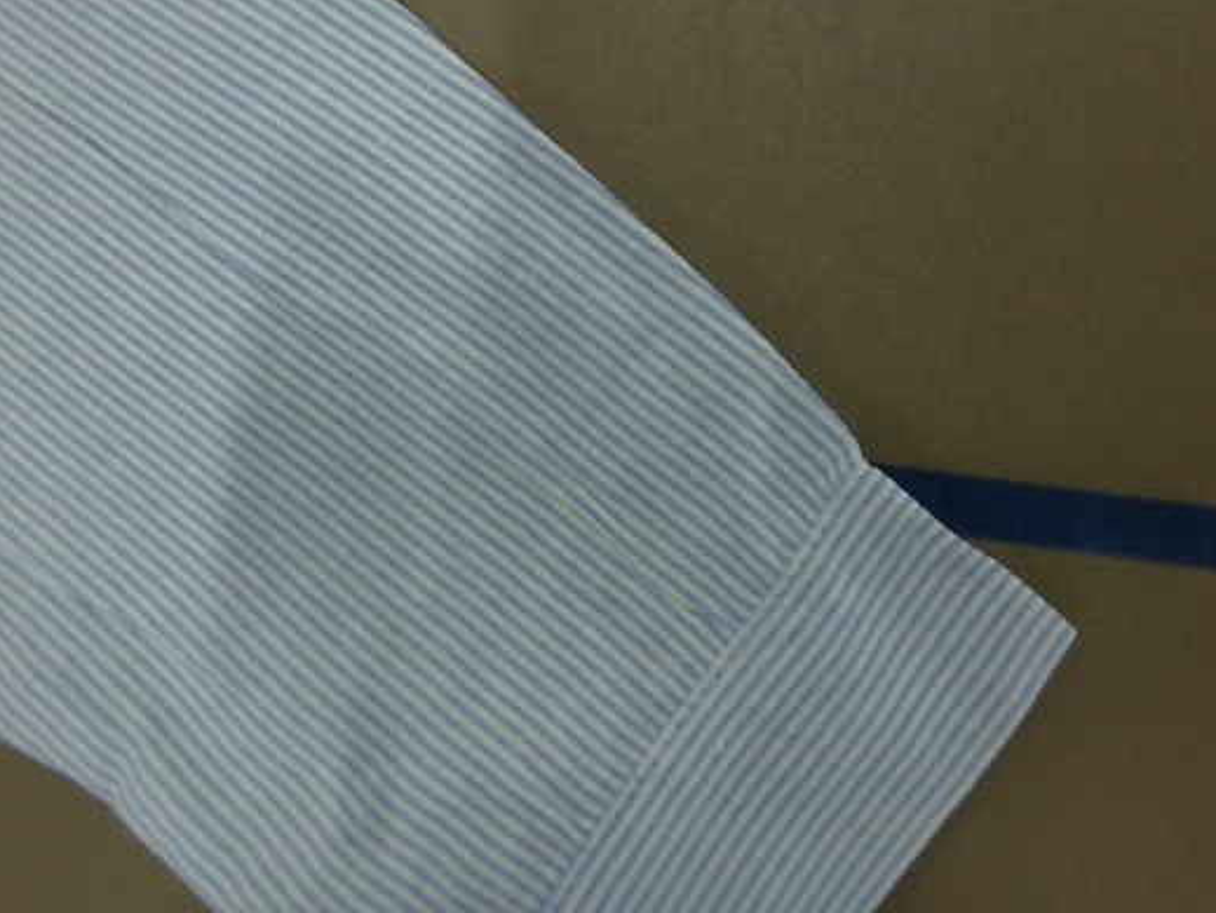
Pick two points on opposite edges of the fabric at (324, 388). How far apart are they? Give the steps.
True span ≈ 13.5 cm
Endpoints: (71, 776), (510, 106)
Span in pixels = √((510 − 71)² + (776 − 106)²) = 801 px
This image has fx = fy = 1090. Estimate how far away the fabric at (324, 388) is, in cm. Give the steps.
Distance from the camera = focal length × true span / span in pixels = 1090 × 13.5 / 801 = 18.4 cm
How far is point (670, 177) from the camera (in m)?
0.179
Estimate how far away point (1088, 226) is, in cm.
17.3
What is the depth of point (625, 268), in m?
0.178
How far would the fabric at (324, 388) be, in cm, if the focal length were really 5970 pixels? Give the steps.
Distance from the camera = focal length × true span / span in pixels = 5970 × 13.5 / 801 = 100.6 cm
